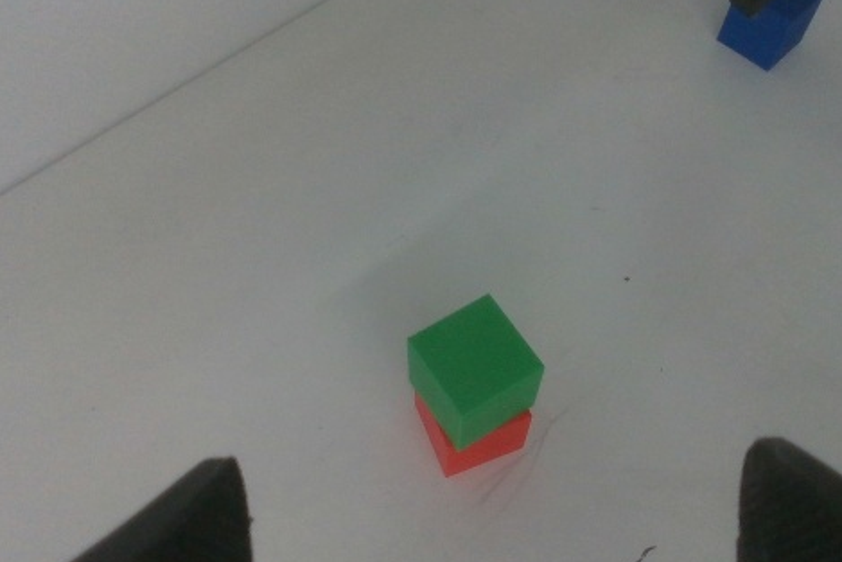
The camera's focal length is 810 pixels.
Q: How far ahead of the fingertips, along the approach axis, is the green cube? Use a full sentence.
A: The forward distance from the fingertips along the tool axis to the green cube is 27.1 centimetres.
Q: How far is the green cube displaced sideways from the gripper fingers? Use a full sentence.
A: Compared with the fingertips, the green cube sits off to the side by 0.3 centimetres to the left.
